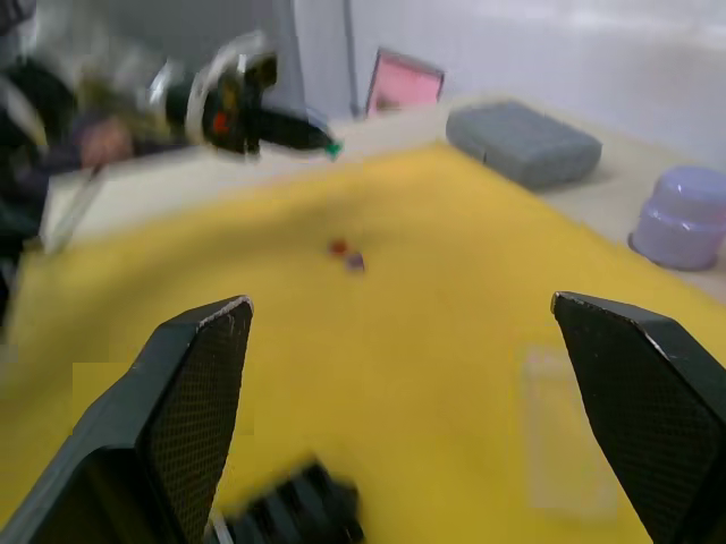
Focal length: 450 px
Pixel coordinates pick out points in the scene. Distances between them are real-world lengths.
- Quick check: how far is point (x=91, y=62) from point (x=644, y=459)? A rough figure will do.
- 45 centimeters
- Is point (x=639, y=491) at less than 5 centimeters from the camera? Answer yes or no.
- No
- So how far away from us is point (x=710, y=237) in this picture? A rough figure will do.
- 41 centimeters
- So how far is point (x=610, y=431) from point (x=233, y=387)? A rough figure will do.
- 7 centimeters
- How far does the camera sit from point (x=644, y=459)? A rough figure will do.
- 7 centimeters
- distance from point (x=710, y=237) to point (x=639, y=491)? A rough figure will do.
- 44 centimeters
